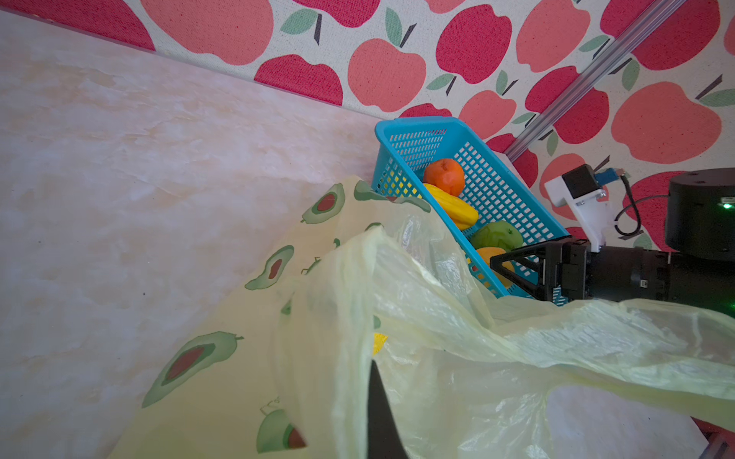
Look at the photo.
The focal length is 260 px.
Q: How far is pixel (361,69) from me, looking through this camera? Use a full sentence.
A: The camera's distance to pixel (361,69) comes out to 21.2 inches.
Q: Is pixel (652,202) located more distant from the camera compared to pixel (248,245)? Reply YES or NO.
A: YES
Q: Give the 3D distance separating pixel (310,97) and pixel (655,347). Use a full sentence.
A: The distance of pixel (310,97) from pixel (655,347) is about 23.4 inches.
